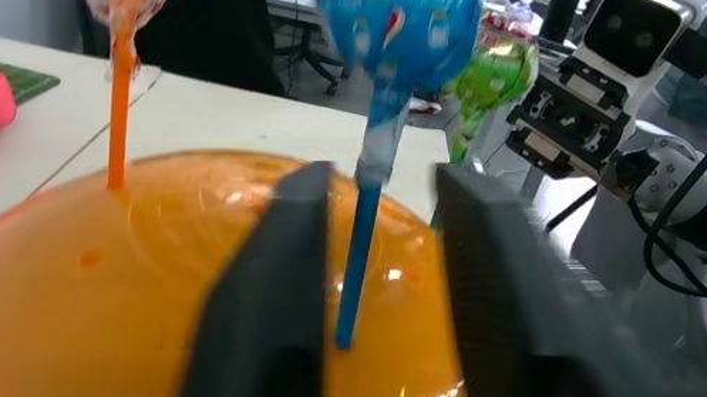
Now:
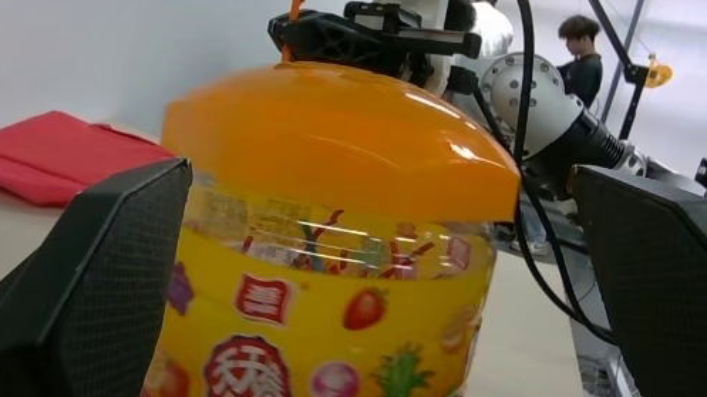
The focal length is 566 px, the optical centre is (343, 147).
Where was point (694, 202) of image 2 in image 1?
on the gripper
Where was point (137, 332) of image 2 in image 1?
on the gripper
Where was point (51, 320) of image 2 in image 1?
on the gripper
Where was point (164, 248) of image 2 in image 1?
on the gripper
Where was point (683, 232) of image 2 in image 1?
on the gripper
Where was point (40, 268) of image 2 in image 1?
on the gripper
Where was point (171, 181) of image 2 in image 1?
on the gripper
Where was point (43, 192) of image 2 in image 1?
out of view
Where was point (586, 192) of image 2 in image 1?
on the gripper
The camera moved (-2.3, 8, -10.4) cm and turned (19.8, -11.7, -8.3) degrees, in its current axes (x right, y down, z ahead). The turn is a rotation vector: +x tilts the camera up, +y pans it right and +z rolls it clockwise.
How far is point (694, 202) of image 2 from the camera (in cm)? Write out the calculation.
Same point in image 1: it moves with the camera, so can't triangulate
Depth ≈ 7.4 cm
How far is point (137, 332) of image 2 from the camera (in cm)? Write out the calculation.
Same point in image 1: it moves with the camera, so can't triangulate
Depth ≈ 7.4 cm
